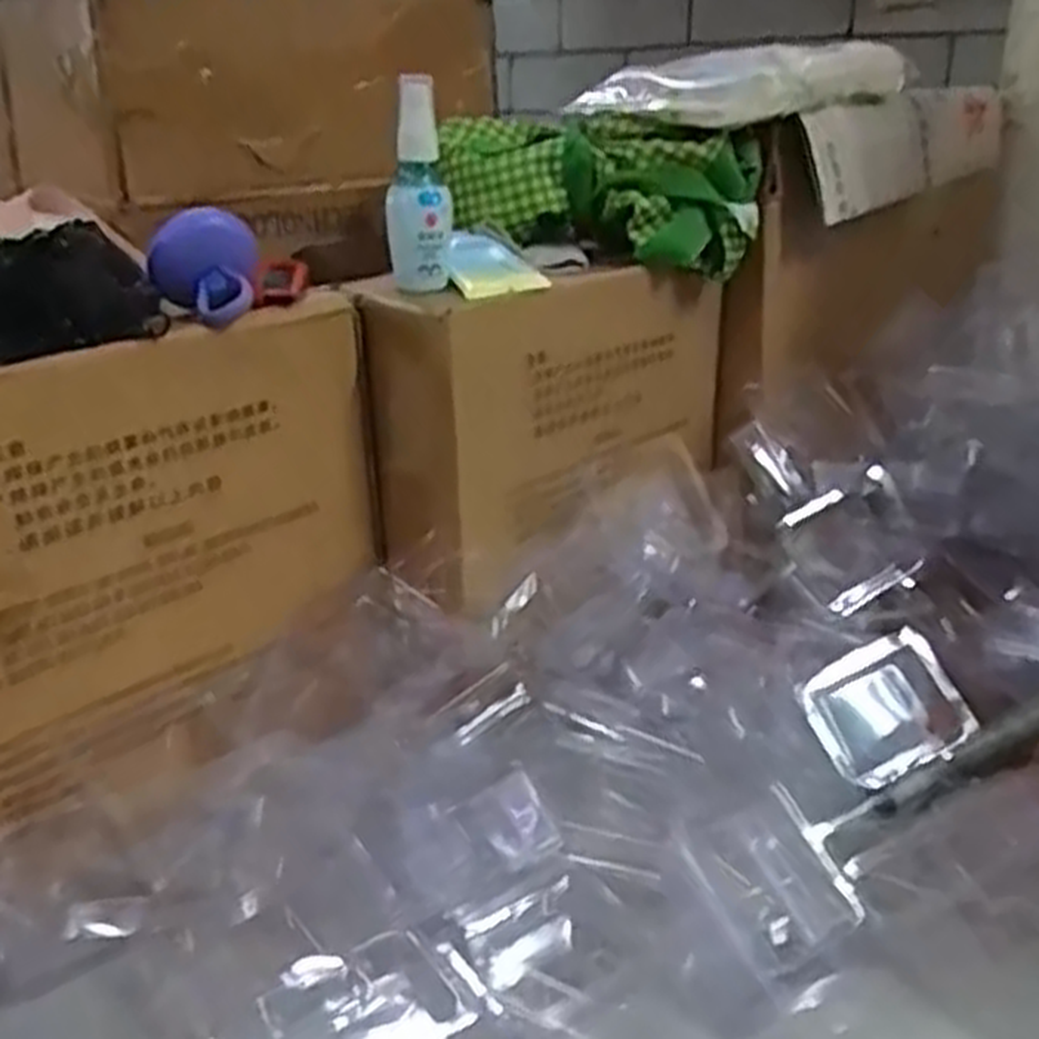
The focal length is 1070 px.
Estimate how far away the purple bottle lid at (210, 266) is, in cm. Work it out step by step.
Opposite edges: (209, 206), (209, 327)
True span ≈ 6.5 cm
Apparent span = 327 − 206 = 121 px
Distance = focal length × true span ÷ apparent span = 1070 × 6.5 ÷ 121 = 57.5 cm
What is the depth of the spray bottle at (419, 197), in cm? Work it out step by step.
Opposite edges: (419, 73), (419, 293)
True span ≈ 13.0 cm
Apparent span = 293 − 73 = 220 px
Distance = focal length × true span ÷ apparent span = 1070 × 13.0 ÷ 220 = 63.2 cm
